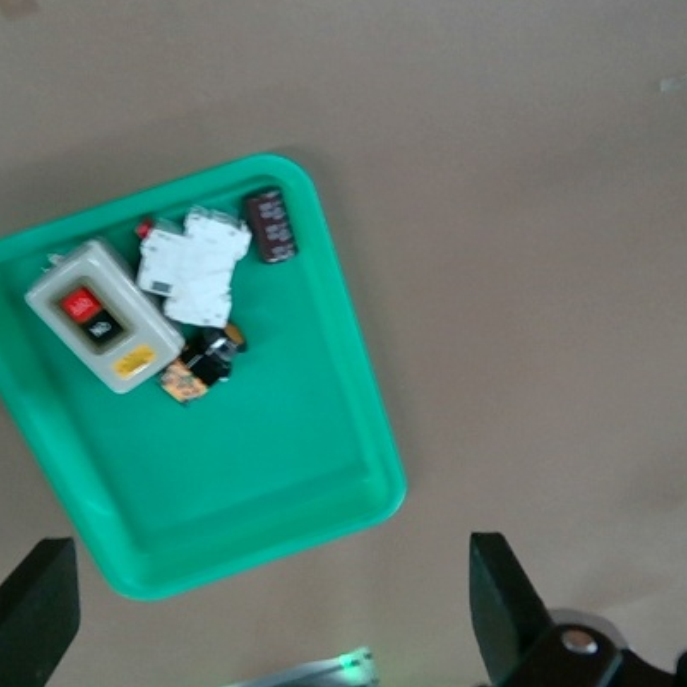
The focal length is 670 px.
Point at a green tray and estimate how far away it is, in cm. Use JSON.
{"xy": [182, 495], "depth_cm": 56.6}
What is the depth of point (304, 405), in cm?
55.0
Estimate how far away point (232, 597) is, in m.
0.61
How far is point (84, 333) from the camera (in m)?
0.45
